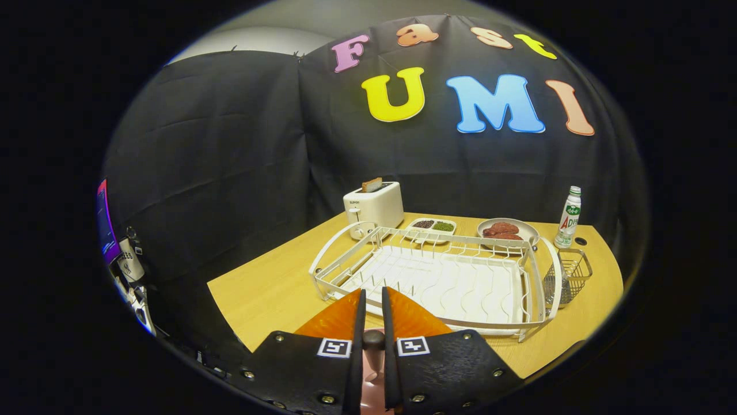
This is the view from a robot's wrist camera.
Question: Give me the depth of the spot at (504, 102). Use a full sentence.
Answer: The distance between the camera and the spot at (504, 102) comes out to 0.468 m.

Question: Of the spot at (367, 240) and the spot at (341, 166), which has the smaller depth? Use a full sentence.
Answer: The nearer to the camera, of the spot at (367, 240) and the spot at (341, 166), is the spot at (367, 240).

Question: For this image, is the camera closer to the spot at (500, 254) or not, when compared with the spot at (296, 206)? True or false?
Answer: True

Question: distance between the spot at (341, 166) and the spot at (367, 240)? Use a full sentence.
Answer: The spot at (367, 240) lies at a distance from the spot at (341, 166) of about 0.647 m.

